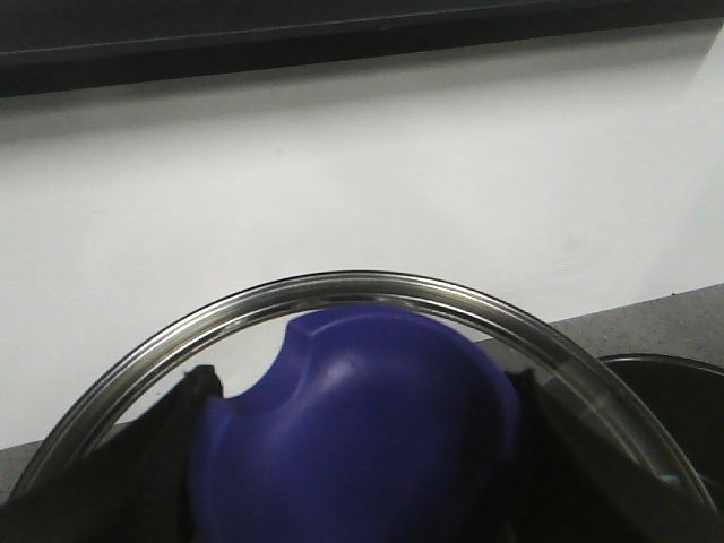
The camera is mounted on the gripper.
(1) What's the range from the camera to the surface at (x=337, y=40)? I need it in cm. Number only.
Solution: 30.0
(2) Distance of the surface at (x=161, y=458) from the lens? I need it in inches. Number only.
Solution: 3.1
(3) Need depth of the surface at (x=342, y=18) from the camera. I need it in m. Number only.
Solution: 0.296
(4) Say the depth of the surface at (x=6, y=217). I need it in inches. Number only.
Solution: 14.4
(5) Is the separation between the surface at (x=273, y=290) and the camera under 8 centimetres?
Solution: No
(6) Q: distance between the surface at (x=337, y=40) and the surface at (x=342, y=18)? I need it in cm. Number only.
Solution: 1.1
